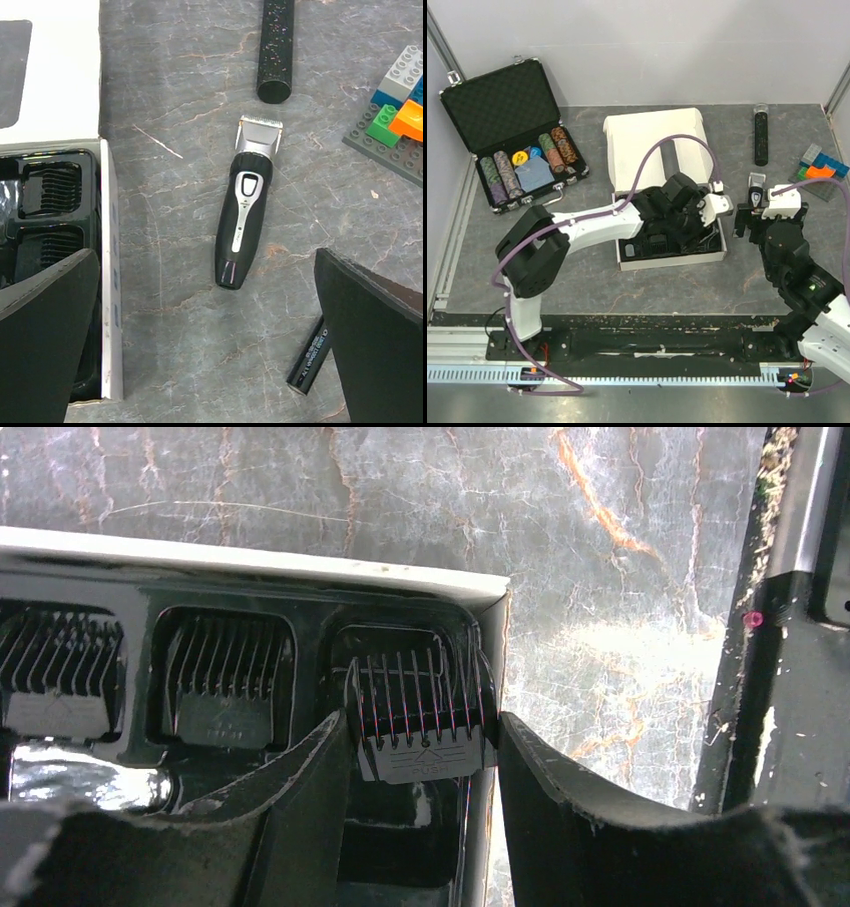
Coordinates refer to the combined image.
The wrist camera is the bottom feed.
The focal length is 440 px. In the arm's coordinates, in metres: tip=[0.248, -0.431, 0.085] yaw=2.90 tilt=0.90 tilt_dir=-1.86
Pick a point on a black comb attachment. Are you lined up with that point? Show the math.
Black comb attachment: pixel (426, 722)
Spot straight below the gripper: (426, 722)
Offset right in the picture ~ 0.000 m
Offset up in the picture ~ 0.000 m
Picture right, in the arm's axes = (cos(yaw), sin(yaw)) = (cos(2.90), sin(2.90)) = (-0.971, 0.239)
Picture up, in the arm's axes = (-sin(yaw), cos(yaw)) = (-0.239, -0.971)
Move = offset right * picture right + offset up * picture up = 0.000 * (-0.971, 0.239) + 0.000 * (-0.239, -0.971) = (0.000, 0.000) m
New position = tip + move = (0.248, -0.431) + (0.000, 0.000) = (0.248, -0.431) m
Distance to move = sqrt(0.000**2 + 0.000**2) = 0.000 m
Lined up (within 0.02 m)? 0.000 < 0.02, so yes
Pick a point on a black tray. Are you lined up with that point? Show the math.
Black tray: pixel (301, 597)
Spot straight below the gripper: (426, 722)
Offset right in the picture ~ -0.045 m
Offset up in the picture ~ 0.045 m
Picture right, in the arm's axes = (cos(yaw), sin(yaw)) = (cos(2.90), sin(2.90)) = (-0.971, 0.239)
Picture up, in the arm's axes = (-sin(yaw), cos(yaw)) = (-0.239, -0.971)
Move = offset right * picture right + offset up * picture up = -0.045 * (-0.971, 0.239) + 0.045 * (-0.239, -0.971) = (0.033, -0.054) m
New position = tip + move = (0.248, -0.431) + (0.033, -0.054) = (0.281, -0.485) m
Distance to move = sqrt(0.033**2 + (-0.054)**2) = 0.063 m
Lined up (within 0.02 m)? 0.063 >= 0.02, so no
